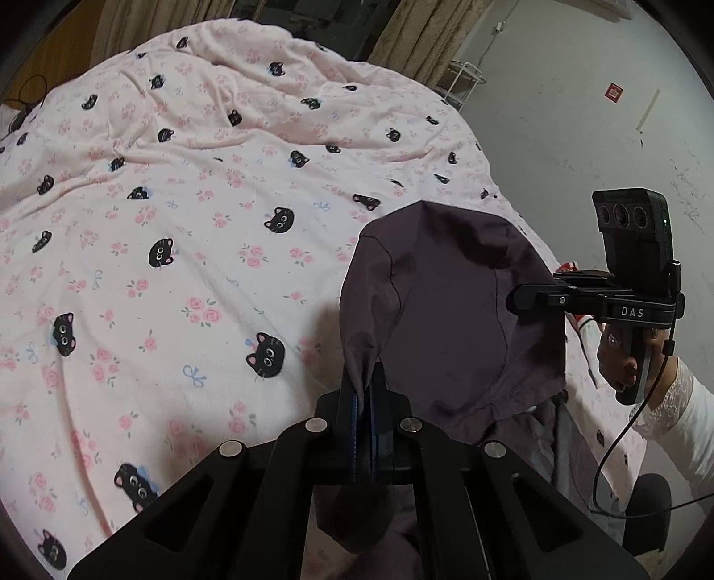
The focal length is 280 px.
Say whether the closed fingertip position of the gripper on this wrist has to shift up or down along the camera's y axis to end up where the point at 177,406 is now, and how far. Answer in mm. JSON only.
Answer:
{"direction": "down", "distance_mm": 31}

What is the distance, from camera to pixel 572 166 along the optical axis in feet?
3.21

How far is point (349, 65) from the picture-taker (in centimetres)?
41.0

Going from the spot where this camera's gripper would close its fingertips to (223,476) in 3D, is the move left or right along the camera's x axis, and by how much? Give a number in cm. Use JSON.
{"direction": "left", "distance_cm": 3.4}

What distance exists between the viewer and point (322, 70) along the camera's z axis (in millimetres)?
382

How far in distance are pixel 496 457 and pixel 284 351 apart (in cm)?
15.5

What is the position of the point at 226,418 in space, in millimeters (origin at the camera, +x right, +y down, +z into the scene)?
(-82, 73, 147)

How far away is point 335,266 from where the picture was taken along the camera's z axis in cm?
25.5

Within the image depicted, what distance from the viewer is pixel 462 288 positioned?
6.71 inches

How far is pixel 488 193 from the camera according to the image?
591 millimetres

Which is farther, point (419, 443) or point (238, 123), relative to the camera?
point (238, 123)

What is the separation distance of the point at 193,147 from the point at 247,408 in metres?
0.37

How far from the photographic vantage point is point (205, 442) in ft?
0.43

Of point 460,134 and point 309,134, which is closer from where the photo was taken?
point 309,134

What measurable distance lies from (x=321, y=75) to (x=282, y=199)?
0.33m

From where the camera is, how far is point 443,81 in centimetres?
131.6

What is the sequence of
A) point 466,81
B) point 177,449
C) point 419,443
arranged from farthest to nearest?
1. point 466,81
2. point 177,449
3. point 419,443

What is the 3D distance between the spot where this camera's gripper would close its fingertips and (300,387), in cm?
6.6

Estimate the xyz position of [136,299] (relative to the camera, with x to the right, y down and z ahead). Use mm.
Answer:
(-171, -2, 161)

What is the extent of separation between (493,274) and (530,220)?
147.0 cm

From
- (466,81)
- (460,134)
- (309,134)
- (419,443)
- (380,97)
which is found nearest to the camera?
(419,443)

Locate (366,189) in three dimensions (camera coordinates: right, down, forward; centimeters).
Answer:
(1.2, -15.5, 35.7)

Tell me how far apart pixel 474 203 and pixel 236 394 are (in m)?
0.57

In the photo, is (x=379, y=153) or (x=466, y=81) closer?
(x=379, y=153)

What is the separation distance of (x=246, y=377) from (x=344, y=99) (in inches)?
19.25

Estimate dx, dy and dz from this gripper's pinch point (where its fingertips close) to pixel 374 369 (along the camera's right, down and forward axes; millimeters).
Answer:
(7, -7, -20)

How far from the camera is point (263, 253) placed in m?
0.24
